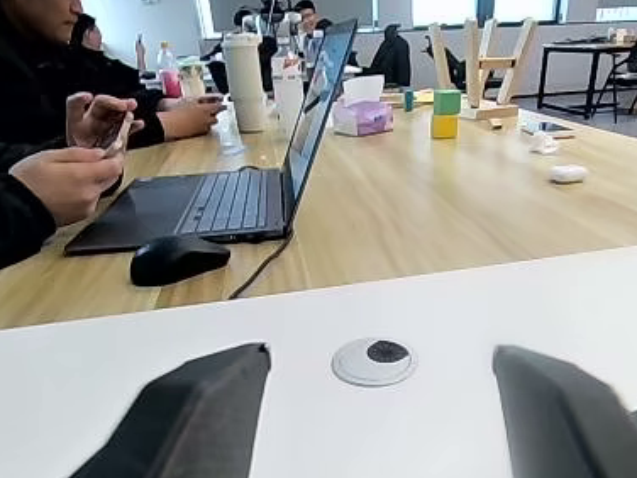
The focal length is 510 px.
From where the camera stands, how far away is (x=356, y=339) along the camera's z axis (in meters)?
0.349

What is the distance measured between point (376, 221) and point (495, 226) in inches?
5.16

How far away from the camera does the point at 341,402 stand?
29.1 centimetres

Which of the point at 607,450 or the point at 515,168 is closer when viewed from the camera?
the point at 607,450

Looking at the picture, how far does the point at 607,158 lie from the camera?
2.492 ft

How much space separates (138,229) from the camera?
603 millimetres

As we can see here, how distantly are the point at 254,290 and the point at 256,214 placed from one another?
0.175 m

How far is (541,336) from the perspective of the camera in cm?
33.5

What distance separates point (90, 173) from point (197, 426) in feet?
2.024

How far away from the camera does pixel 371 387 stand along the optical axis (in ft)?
0.986

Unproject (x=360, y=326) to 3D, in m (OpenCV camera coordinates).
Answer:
(0.030, 0.064, 0.366)

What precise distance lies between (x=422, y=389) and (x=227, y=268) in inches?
10.18

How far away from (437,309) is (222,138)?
31.49 inches

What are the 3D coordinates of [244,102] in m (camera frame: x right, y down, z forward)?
(-0.147, -0.274, 1.112)

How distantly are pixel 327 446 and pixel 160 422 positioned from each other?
8.33 inches

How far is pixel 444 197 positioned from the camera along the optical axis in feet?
2.121

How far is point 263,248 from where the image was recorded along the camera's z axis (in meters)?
0.535

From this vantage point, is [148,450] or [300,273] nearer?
[148,450]

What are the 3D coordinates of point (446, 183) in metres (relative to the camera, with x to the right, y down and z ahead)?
(0.175, -0.074, 0.701)

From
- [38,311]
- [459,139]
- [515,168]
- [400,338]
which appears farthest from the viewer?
[459,139]

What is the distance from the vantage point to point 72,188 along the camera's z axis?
24.08 inches

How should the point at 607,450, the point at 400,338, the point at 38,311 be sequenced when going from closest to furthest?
the point at 607,450 → the point at 400,338 → the point at 38,311

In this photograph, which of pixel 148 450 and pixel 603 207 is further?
pixel 603 207
